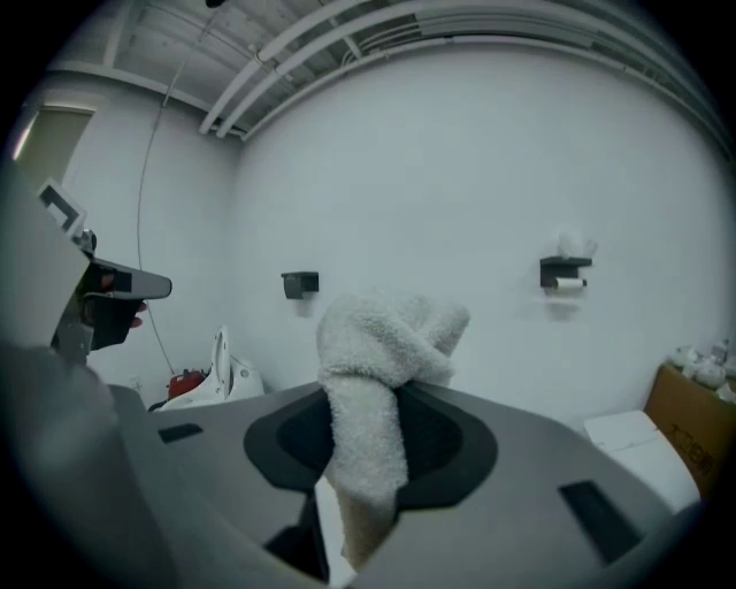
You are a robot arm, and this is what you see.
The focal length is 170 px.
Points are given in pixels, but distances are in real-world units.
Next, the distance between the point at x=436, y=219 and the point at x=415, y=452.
69.8 cm.
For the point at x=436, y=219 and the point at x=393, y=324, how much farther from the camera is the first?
52.0 cm.
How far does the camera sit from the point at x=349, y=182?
75.6 cm.
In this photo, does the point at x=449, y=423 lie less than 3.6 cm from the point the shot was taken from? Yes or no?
No.
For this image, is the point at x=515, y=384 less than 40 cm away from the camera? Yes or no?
No.
